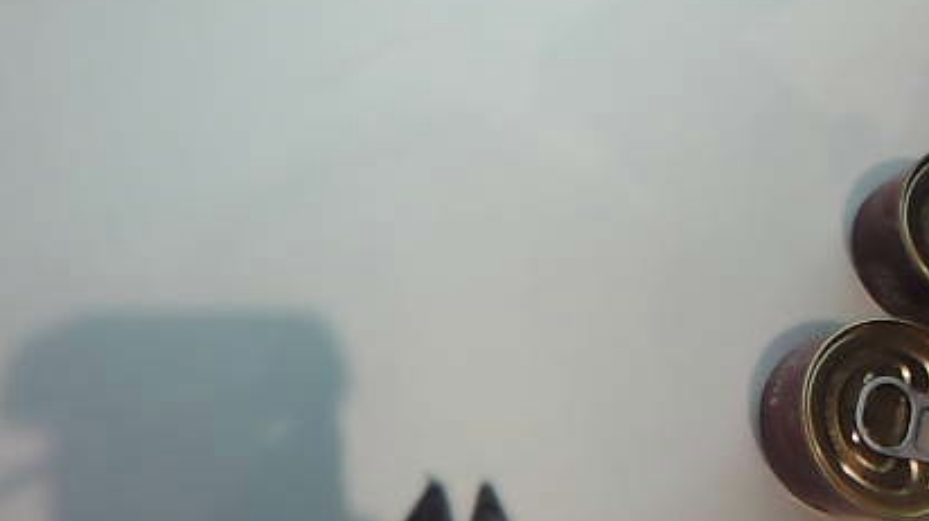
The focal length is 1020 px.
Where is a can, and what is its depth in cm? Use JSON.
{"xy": [871, 411], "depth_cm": 28.2}
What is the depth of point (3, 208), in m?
0.297
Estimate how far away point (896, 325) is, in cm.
29.2
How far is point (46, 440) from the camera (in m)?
0.279
